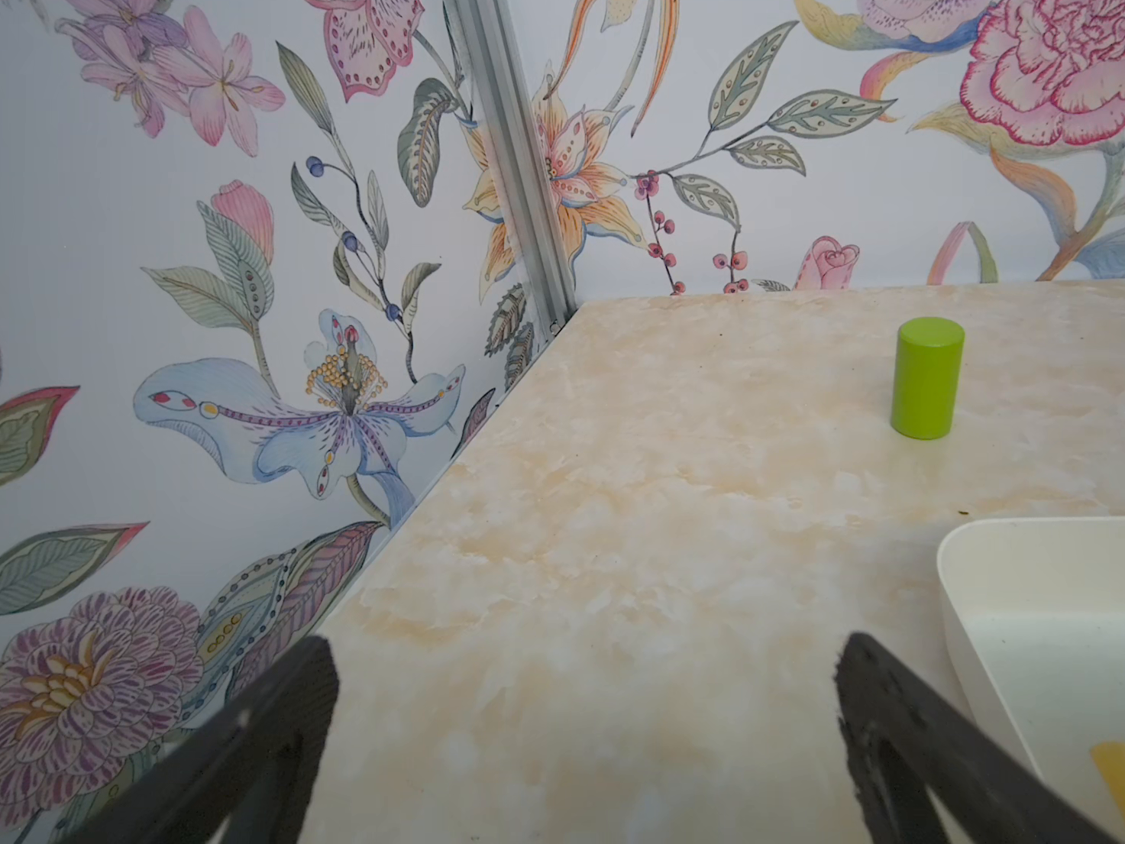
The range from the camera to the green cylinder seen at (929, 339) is 10.3 in.
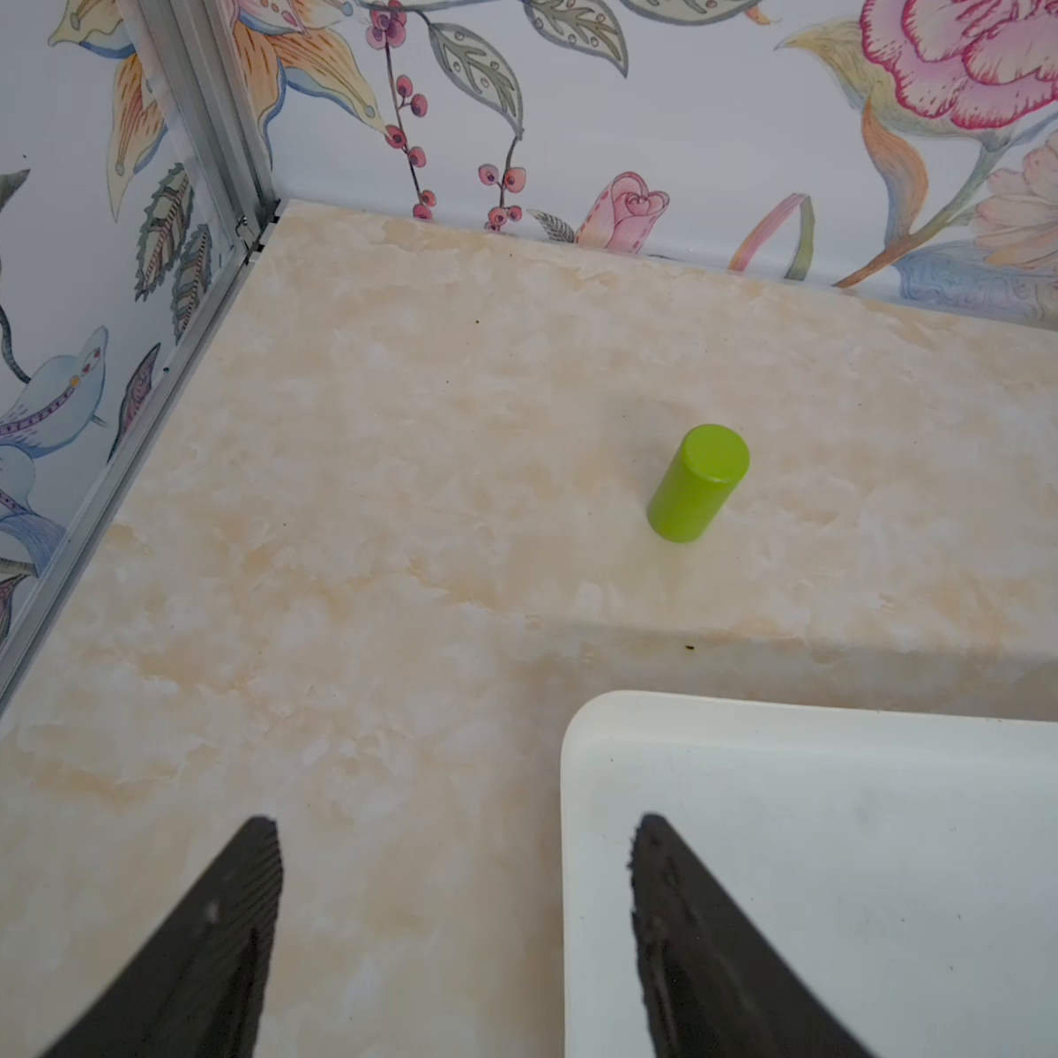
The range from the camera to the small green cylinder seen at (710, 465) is 10.2 in.
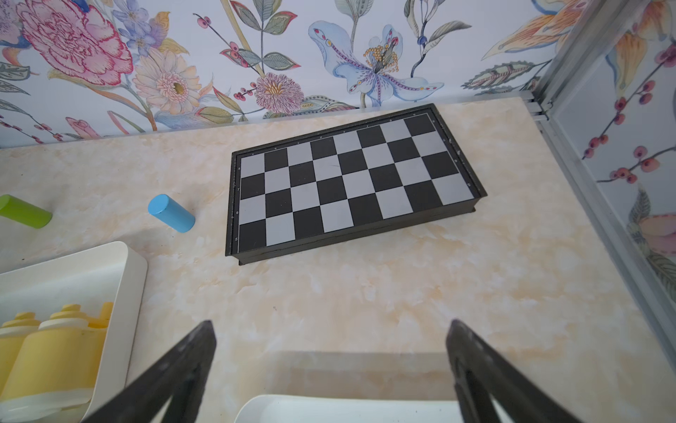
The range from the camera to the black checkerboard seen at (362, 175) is 12.4 in.
